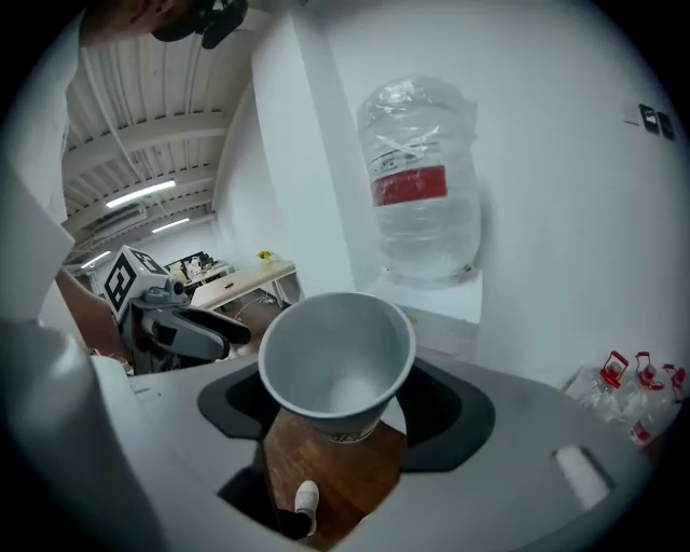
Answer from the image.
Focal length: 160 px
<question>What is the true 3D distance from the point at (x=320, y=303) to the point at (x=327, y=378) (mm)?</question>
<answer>about 56 mm</answer>
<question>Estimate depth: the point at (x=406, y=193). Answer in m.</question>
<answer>about 0.274 m</answer>
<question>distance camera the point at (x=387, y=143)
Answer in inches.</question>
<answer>about 10.2 in</answer>
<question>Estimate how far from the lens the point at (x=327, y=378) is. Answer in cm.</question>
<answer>about 10.0 cm</answer>
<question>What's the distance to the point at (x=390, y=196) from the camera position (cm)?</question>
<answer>about 30.1 cm</answer>
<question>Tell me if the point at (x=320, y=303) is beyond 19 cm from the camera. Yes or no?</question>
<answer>no</answer>
